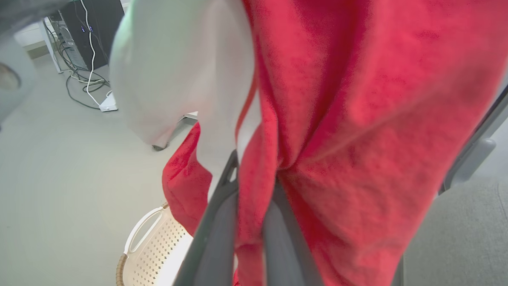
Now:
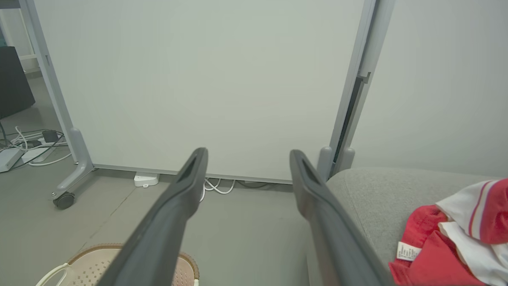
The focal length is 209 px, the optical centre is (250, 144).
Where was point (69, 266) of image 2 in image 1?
[163, 210]
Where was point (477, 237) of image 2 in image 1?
out of view
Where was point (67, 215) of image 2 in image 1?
[160, 158]
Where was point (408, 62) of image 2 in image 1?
out of view
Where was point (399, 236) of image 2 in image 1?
out of view
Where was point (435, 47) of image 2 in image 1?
out of view
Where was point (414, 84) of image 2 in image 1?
out of view
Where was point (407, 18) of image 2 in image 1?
out of view
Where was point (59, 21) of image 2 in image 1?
out of view
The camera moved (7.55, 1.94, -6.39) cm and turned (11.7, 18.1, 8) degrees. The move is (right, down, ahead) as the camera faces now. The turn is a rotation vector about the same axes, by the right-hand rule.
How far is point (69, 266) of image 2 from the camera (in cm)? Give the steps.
In image 1: (163, 210)
Lens distortion: too large to triangulate
Depth ~ 41.9 cm
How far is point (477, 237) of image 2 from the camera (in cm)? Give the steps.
In image 1: out of view, so can't triangulate
Depth ~ 23.1 cm
